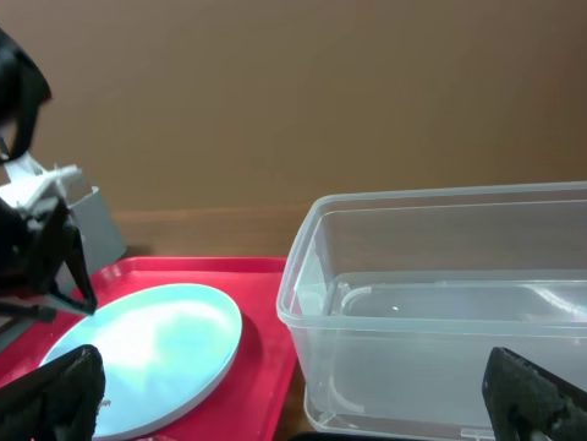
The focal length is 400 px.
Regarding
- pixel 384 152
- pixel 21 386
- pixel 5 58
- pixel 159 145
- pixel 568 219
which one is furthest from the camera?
pixel 159 145

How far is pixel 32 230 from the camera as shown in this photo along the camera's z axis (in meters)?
0.277

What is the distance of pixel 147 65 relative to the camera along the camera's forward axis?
59.0cm

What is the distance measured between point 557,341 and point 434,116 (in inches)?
15.32

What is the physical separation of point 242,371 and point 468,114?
430 millimetres

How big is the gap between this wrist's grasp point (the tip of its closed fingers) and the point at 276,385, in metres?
0.242

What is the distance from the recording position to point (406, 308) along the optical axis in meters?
0.371

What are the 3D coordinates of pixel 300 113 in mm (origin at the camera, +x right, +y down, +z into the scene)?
(10, -155, 574)

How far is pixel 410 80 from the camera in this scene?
522mm

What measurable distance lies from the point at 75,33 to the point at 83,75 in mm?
60

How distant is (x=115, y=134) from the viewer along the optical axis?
25.89 inches

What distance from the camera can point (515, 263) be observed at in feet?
1.208

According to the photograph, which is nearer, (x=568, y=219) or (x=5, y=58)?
(x=5, y=58)

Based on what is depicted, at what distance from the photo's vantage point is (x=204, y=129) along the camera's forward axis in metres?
0.618

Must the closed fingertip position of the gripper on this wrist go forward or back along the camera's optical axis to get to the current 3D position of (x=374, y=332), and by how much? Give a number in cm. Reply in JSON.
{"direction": "forward", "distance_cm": 13.8}

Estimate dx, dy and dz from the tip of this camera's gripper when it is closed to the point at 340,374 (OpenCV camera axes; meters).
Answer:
(0.031, 0.067, 0.168)

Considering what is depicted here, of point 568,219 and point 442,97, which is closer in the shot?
point 568,219

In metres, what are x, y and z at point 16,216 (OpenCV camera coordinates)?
(-0.194, -0.003, 0.276)

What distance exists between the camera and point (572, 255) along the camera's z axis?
35.3 cm

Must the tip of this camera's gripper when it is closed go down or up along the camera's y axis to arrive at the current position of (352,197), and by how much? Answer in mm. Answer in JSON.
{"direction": "up", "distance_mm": 55}

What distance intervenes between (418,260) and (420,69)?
0.270m

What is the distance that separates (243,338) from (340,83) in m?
0.360

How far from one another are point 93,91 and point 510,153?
63.2 centimetres

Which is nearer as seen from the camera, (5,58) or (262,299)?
(5,58)

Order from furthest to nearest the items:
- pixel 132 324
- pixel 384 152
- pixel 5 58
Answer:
pixel 384 152
pixel 132 324
pixel 5 58

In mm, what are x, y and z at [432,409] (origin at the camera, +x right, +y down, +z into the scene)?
(92, 125, 260)

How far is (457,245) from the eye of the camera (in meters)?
0.370
